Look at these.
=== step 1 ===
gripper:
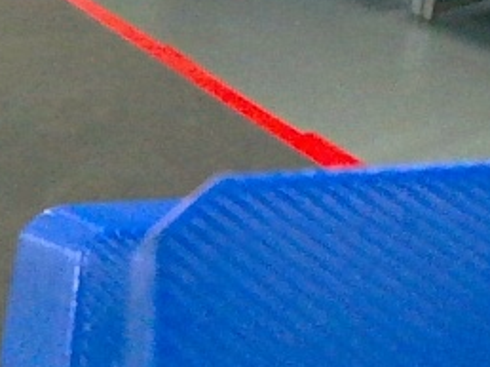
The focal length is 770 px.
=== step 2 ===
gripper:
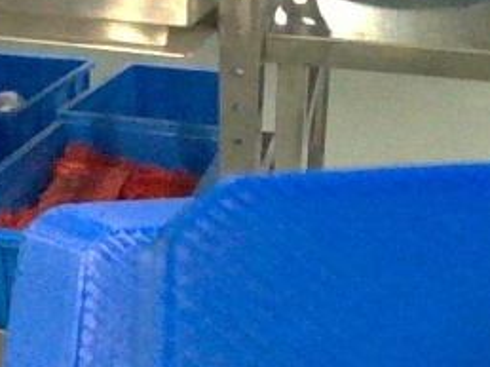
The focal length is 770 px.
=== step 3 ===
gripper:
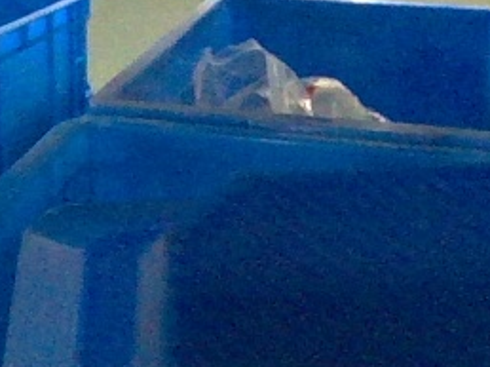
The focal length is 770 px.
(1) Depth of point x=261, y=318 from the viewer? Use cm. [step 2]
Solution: 7.1
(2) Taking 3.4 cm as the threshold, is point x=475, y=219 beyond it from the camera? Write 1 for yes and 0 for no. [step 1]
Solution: 1
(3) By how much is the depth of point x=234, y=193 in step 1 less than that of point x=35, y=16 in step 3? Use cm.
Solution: 73.5
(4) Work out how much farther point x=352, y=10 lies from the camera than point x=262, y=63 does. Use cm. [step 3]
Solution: 17.0
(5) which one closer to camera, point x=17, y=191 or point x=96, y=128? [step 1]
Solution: point x=17, y=191
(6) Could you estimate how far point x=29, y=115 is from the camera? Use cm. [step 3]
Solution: 82.9
